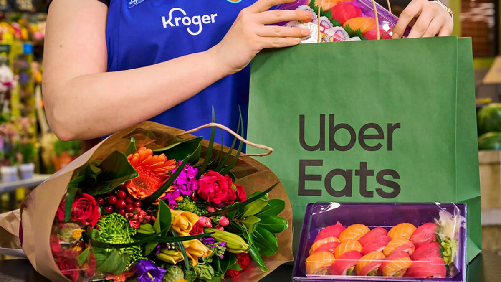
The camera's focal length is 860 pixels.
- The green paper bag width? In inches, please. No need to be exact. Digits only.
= 14
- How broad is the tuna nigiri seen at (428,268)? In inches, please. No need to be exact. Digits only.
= 1
